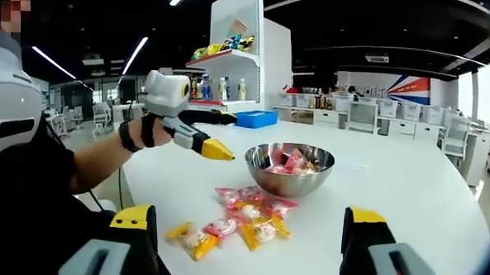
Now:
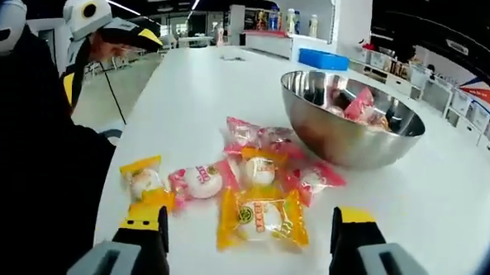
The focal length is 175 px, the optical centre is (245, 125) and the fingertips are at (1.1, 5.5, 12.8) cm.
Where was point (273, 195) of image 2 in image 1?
[264, 219]
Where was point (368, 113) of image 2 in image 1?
[299, 162]
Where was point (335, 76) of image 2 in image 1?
[274, 144]
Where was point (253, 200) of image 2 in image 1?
[256, 224]
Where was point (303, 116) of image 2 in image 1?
[262, 178]
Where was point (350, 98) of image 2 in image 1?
[287, 156]
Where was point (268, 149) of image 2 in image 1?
[249, 200]
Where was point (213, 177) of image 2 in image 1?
[231, 221]
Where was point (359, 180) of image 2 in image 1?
[303, 200]
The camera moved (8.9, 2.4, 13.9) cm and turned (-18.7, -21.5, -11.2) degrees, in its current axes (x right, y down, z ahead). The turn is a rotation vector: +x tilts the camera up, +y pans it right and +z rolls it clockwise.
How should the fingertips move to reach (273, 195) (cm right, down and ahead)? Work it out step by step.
Match in image 1: (264, 219)
Lens distortion: too large to triangulate
Depth by eye: about 14.5 cm
Right of the camera: about 2.6 cm
Down from the camera: about 6.2 cm
Offset = (right, down, depth) - fingertips = (2.6, 6.2, 14.5) - (1.1, 5.5, 12.8) = (1.5, 0.7, 1.7) cm
If I closed now, would that point be between the fingertips? no
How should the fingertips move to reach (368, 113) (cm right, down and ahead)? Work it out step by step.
Match in image 1: (299, 162)
Lens distortion: too large to triangulate
Depth by eye: about 20.3 cm
Right of the camera: about 17.5 cm
Down from the camera: about -1.7 cm
Offset = (right, down, depth) - fingertips = (17.5, -1.7, 20.3) - (1.1, 5.5, 12.8) = (16.4, -7.2, 7.5) cm
If I closed now, would that point be between the fingertips? no
